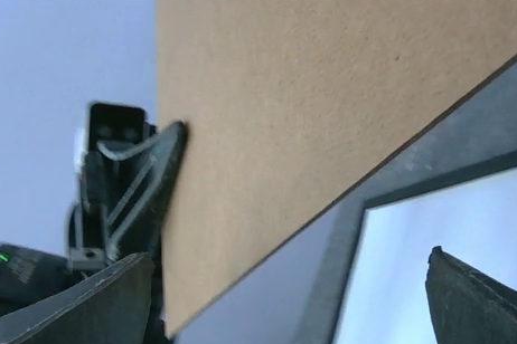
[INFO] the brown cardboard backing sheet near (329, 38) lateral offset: Right: 1.1 cm
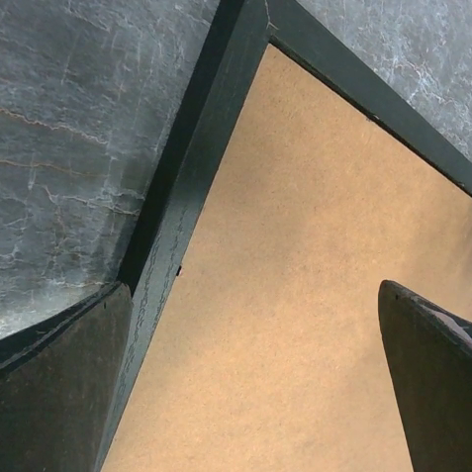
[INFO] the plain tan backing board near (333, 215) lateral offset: Right: 4.1 cm
